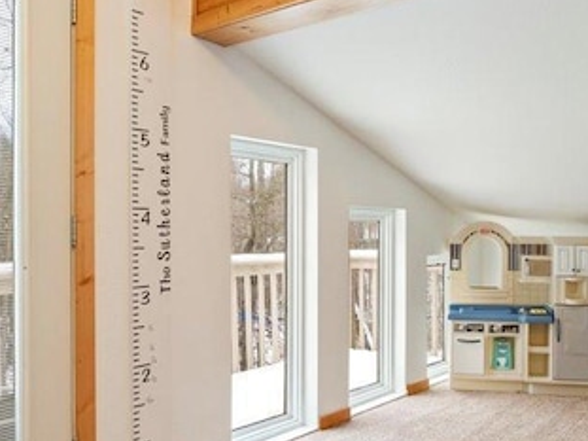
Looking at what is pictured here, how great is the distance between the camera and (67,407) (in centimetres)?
221

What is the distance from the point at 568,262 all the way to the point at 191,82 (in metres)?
2.48

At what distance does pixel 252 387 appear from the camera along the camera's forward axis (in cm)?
334

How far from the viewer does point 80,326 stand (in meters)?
2.24

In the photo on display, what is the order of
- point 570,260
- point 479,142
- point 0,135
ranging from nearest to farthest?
point 0,135 → point 479,142 → point 570,260

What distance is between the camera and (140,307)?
2.43 metres

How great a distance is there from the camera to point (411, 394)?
3893 mm

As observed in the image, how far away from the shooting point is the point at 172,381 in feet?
8.36

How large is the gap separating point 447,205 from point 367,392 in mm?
1361

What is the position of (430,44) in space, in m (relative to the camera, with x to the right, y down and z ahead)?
(0.51, -0.66, 2.45)

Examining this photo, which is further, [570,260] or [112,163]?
[570,260]

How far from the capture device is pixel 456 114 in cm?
293

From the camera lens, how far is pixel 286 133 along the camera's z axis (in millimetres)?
3066

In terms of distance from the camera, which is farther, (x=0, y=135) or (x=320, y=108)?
(x=320, y=108)

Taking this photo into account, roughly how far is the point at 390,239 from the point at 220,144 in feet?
5.08

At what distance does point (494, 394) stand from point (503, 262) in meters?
0.80

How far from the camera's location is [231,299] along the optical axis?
285cm

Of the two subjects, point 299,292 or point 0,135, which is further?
point 299,292

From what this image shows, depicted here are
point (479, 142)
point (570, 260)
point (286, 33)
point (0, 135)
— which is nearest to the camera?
point (0, 135)

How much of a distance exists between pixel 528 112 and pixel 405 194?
1.23m

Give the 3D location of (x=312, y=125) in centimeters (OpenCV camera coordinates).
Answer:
(10, -46, 321)

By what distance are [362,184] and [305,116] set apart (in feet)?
1.86

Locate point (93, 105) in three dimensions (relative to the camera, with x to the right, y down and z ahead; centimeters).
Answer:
(-68, -39, 228)
